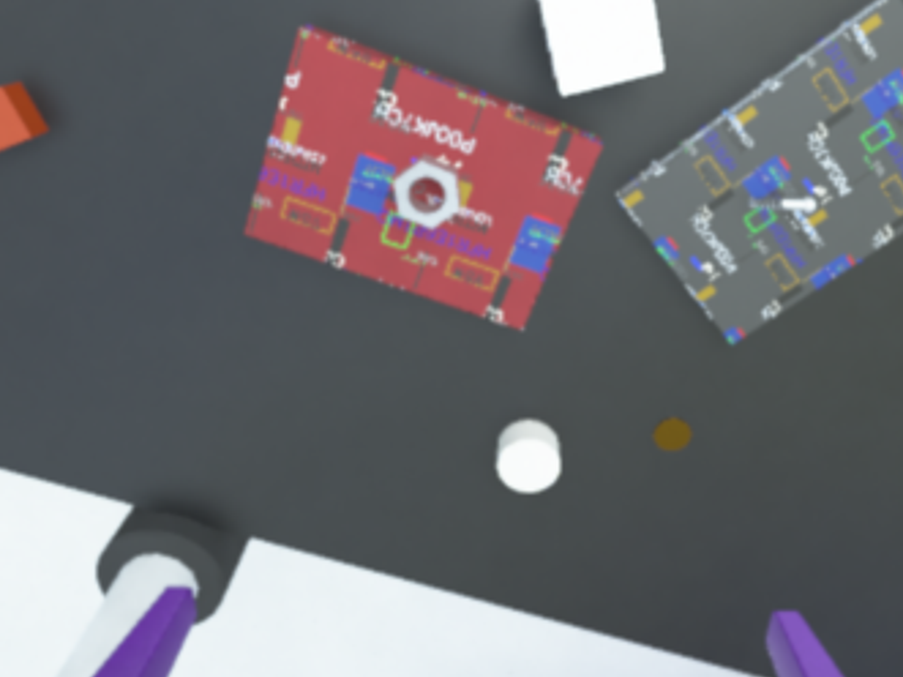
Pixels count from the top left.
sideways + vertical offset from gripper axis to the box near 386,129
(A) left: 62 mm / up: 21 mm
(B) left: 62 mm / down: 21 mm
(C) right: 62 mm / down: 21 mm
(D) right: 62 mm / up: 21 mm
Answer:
A
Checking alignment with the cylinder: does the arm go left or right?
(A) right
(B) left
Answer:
A
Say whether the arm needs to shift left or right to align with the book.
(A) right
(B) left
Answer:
A
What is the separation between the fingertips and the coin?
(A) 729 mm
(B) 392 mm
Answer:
B
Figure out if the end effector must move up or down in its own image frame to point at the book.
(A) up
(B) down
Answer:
A
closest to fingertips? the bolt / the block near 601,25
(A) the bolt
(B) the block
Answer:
B
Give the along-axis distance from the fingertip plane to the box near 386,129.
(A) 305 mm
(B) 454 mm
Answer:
A
